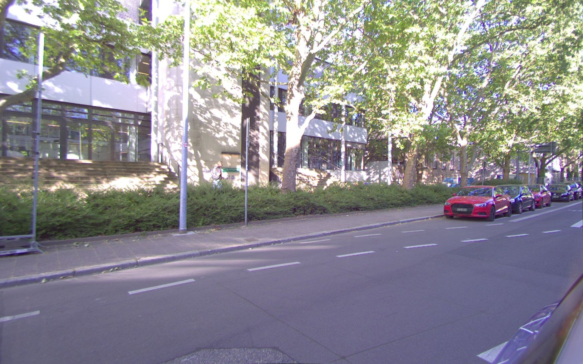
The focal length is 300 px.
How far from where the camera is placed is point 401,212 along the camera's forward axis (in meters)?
13.6

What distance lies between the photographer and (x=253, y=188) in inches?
455

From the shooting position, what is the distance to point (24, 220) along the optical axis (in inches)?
247

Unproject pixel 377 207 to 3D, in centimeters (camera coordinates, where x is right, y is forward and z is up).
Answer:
(420, 1408, -133)

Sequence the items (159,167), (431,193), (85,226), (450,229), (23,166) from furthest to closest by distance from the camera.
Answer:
(431,193) → (159,167) → (23,166) → (450,229) → (85,226)

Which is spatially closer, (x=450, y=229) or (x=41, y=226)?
(x=41, y=226)

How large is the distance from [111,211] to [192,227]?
2.00 m

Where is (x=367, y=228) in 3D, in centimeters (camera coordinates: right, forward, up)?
(266, 999, -160)

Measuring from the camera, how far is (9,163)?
11906 millimetres

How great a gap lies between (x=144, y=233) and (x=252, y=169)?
1182cm

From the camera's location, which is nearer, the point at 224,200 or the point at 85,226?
the point at 85,226

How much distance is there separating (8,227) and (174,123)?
11.2 m

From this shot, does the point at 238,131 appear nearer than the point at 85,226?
No

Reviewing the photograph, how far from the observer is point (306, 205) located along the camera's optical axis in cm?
1116

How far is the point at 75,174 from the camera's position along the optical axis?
1278cm

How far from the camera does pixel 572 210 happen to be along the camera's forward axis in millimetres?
15664

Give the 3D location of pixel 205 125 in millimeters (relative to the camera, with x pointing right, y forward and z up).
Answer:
(-4661, 17021, 2902)

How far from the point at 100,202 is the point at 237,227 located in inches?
142

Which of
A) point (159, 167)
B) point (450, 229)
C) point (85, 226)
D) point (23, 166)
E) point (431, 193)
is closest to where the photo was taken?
point (85, 226)

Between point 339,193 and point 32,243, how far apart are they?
10.5 m

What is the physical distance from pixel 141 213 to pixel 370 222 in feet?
23.9

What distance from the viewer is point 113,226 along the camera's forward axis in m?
7.22

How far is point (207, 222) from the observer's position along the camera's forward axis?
28.5ft
